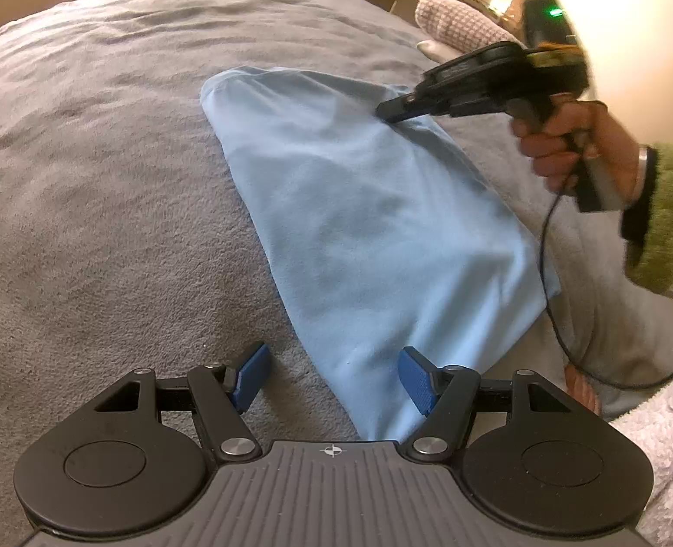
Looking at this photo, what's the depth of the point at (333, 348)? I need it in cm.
15.6
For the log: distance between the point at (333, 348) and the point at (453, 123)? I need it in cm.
32.8
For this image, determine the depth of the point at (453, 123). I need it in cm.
34.9
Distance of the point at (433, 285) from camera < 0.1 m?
no
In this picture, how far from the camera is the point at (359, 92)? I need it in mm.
282
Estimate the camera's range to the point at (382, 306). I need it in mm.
173
